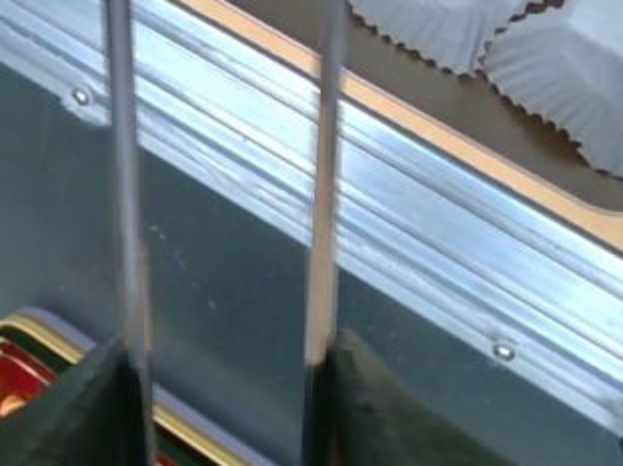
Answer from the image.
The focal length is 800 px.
Quick one: the point at (331, 401) nearer the lens than the point at (333, 53)?
Yes

How much farther from the viewer is the point at (51, 289) than the point at (407, 189)?
Behind the point at (407, 189), at a greater camera distance, sits the point at (51, 289), by 0.204 m.

Can you tell me whether the point at (5, 353) or the point at (459, 375) is closer to the camera?
In this photo, of the point at (5, 353) and the point at (459, 375), the one closer to the camera is the point at (459, 375).

Less than 0.2 m from the camera: is that where the point at (195, 75) is?
No

Straight-line distance, the point at (331, 401) to the point at (407, 189)?
The real-world distance between the point at (331, 401) and the point at (407, 189) is approximately 0.230 m.

